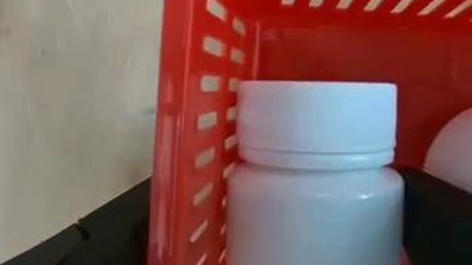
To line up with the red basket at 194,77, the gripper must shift left.
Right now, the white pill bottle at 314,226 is 2.6 cm from the gripper tips.
